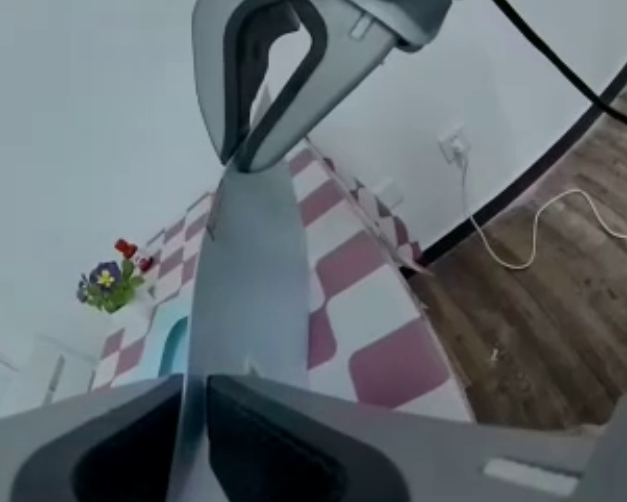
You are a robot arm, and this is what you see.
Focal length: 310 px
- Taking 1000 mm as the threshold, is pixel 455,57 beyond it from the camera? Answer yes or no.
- No.
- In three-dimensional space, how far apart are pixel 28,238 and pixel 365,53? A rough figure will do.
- 1011 mm.
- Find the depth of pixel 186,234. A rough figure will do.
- 693 mm.
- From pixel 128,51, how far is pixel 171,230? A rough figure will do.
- 459 mm.
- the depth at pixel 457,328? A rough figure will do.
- 1024 mm.
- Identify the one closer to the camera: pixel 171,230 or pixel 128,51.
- Pixel 128,51.
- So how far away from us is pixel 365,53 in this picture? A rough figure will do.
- 137 mm.
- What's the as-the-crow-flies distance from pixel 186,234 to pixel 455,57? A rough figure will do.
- 823 mm.
